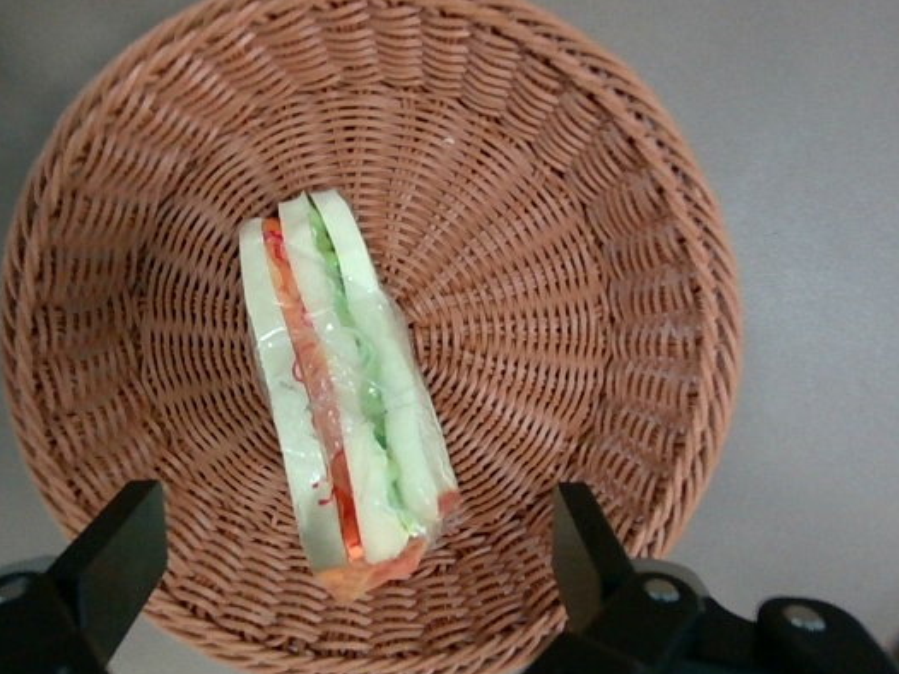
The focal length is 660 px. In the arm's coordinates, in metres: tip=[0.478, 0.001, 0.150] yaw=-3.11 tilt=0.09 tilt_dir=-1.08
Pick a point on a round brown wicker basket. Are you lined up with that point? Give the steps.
Round brown wicker basket: pixel (580, 204)
Going straight down, the gripper lands at: (379, 434)
Offset right in the picture: about 0.081 m
Offset up in the picture: about 0.073 m
Picture right, in the arm's axes = (cos(yaw), sin(yaw)) = (cos(-3.11), sin(-3.11)) = (-1.000, -0.032)
Picture up, in the arm's axes = (-sin(yaw), cos(yaw)) = (0.032, -1.000)
Move = offset right * picture right + offset up * picture up = 0.081 * (-1.000, -0.032) + 0.073 * (0.032, -1.000) = (-0.079, -0.076) m
New position = tip + move = (0.478, 0.001) + (-0.079, -0.076) = (0.399, -0.075) m
Length of the move = sqrt((-0.079)^2 + (-0.076)^2) = 0.110 m
Lined up (within 0.02 m)? 0.110 >= 0.02, so no
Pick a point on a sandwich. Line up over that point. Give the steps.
Sandwich: pixel (349, 394)
Going straight down, the gripper lands at: (379, 434)
Offset right in the picture: about -0.011 m
Offset up in the picture: about 0.010 m
Picture right, in the arm's axes = (cos(yaw), sin(yaw)) = (cos(-3.11), sin(-3.11)) = (-1.000, -0.032)
Picture up, in the arm's axes = (-sin(yaw), cos(yaw)) = (0.032, -1.000)
Move = offset right * picture right + offset up * picture up = -0.011 * (-1.000, -0.032) + 0.010 * (0.032, -1.000) = (0.011, -0.010) m
New position = tip + move = (0.478, 0.001) + (0.011, -0.010) = (0.489, -0.009) m
Length of the move = sqrt(0.011^2 + (-0.010)^2) = 0.015 m
Lined up to begin with (within 0.02 m)? 0.015 < 0.02, so yes
